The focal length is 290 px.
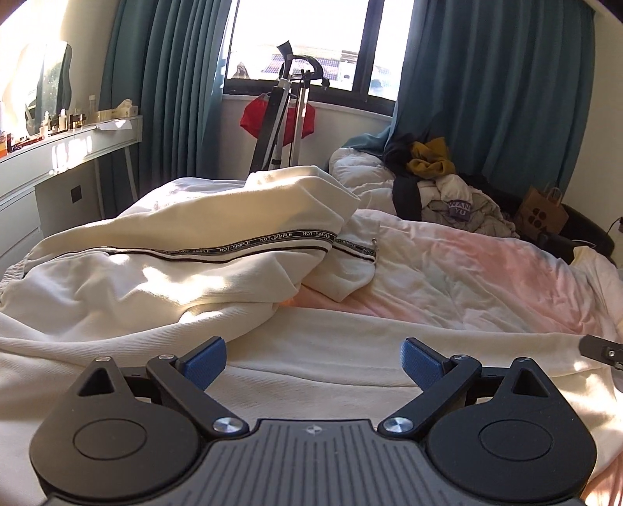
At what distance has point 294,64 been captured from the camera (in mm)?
1048

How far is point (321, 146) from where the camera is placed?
145.9 cm

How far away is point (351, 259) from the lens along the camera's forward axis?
0.43 metres

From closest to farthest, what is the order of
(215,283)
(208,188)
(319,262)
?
(215,283) → (319,262) → (208,188)

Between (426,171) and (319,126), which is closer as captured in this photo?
(426,171)

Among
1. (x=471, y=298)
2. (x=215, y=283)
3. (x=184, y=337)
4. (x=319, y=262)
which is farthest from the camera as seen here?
(x=471, y=298)

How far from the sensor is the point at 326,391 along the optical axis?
0.800ft

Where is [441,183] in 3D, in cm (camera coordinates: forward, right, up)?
(107.2, 51.4, 36.5)

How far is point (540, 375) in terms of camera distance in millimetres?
70

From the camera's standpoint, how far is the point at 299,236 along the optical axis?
0.36 meters

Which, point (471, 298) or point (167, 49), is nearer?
point (471, 298)

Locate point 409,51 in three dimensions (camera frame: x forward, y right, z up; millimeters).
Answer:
(1043, 451, 1061)

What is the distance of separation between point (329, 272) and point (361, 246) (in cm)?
11.3

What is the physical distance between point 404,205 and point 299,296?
32.42 inches

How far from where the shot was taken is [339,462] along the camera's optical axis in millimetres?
48

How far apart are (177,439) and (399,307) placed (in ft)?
1.17

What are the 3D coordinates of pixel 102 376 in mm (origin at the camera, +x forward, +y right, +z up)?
(73, -71, -35)

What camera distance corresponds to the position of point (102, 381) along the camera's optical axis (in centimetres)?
7.3

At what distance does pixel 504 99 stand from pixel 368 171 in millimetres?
1045

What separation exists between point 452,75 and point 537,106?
25.15 inches

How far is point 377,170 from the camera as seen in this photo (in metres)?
1.13

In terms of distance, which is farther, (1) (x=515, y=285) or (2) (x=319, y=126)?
(2) (x=319, y=126)

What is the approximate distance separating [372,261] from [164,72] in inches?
62.53
